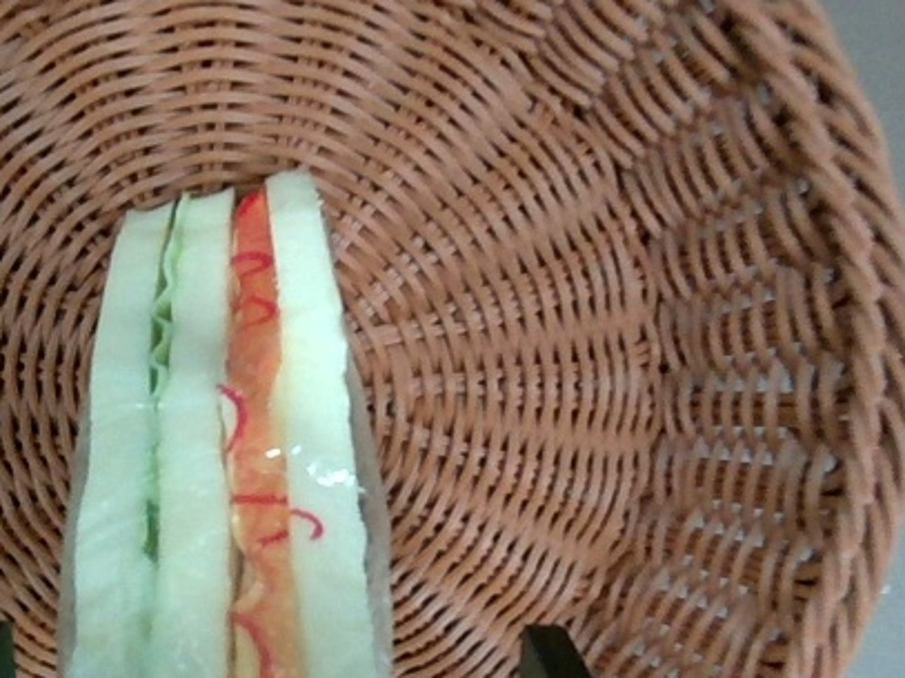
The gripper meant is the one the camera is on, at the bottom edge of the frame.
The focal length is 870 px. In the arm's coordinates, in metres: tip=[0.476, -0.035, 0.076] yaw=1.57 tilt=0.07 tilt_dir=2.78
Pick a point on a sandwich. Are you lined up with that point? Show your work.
Sandwich: at (225, 561)
Spot straight below the gripper: (273, 650)
Gap right in the picture ≈ -0.007 m
Gap up in the picture ≈ 0.024 m
Picture right, in the arm's axes = (cos(yaw), sin(yaw)) = (cos(1.57), sin(1.57)) = (0.001, 1.000)
Picture up, in the arm's axes = (-sin(yaw), cos(yaw)) = (-1.000, 0.001)
Move = gap right × picture right + gap up × picture up = -0.007 × (0.001, 1.000) + 0.024 × (-1.000, 0.001) = (-0.024, -0.007) m
Goal = tip + move = (0.476, -0.035) + (-0.024, -0.007) = (0.452, -0.042) m
Length of the move = √((-0.024)² + (-0.007)²) = 0.025 m
Lined up (within 0.02 m)? 0.025 ≥ 0.02, so no
